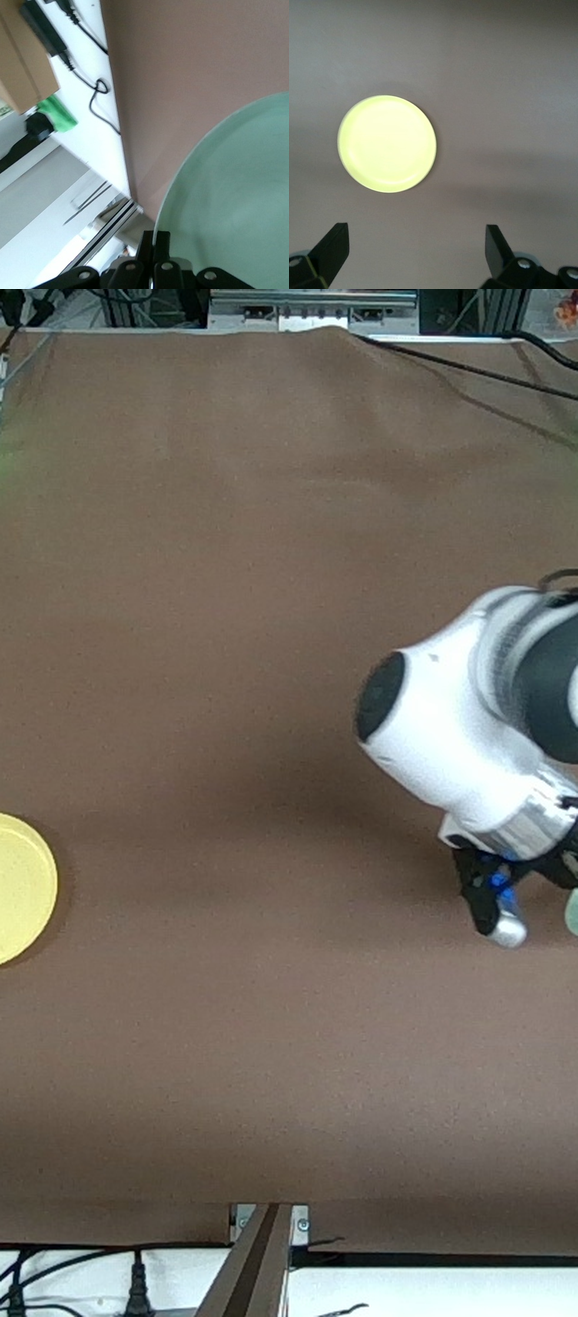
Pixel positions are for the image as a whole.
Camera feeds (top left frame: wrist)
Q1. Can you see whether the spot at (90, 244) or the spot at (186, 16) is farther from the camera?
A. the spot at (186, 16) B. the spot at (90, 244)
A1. B

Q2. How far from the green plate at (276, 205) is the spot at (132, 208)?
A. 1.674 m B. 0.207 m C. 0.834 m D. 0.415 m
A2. C

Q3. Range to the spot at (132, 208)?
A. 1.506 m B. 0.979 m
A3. B

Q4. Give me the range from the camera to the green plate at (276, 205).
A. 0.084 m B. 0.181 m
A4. B

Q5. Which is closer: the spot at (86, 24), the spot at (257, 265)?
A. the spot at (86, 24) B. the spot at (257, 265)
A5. B

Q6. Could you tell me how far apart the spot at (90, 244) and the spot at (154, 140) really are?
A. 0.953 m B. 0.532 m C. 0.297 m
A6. B

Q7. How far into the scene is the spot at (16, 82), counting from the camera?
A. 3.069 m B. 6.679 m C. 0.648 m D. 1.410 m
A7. C

